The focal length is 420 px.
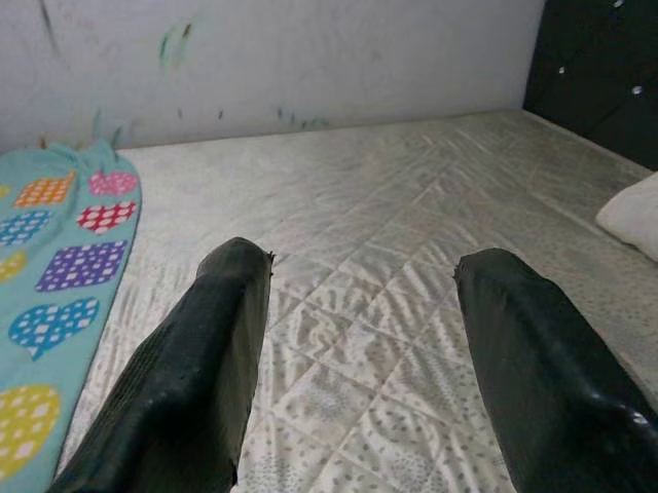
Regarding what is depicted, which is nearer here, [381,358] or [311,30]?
[381,358]

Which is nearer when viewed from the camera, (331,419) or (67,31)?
(331,419)

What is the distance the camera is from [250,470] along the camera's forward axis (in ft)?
1.518

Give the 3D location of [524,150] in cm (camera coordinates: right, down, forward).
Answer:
(55.6, -25.8, 118.4)

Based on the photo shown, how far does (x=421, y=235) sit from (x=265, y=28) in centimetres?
80.4

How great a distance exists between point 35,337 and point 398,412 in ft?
1.815

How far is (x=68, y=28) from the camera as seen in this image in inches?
44.45

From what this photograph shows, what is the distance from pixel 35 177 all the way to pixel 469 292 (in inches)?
50.32

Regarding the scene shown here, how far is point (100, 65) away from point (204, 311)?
138.2 cm

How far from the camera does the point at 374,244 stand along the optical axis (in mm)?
820

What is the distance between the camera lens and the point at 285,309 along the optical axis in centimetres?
67.5

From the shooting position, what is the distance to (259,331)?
0.092 meters

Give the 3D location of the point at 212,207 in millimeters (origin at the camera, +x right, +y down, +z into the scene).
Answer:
(-266, -77, 963)

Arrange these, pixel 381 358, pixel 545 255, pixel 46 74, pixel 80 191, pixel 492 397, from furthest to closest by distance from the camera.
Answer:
1. pixel 46 74
2. pixel 80 191
3. pixel 545 255
4. pixel 381 358
5. pixel 492 397

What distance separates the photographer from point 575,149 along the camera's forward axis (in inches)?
46.13

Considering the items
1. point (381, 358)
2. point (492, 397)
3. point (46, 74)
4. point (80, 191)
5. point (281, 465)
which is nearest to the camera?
point (492, 397)

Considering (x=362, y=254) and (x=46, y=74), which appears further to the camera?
(x=46, y=74)

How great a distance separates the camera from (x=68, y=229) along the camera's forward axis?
89.5cm

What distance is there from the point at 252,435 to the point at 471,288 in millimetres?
471

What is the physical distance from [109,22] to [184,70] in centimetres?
21.6

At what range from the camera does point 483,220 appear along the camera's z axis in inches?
34.78

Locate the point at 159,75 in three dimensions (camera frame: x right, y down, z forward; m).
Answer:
(-0.494, -0.488, 1.229)

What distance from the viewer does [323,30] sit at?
4.087 feet
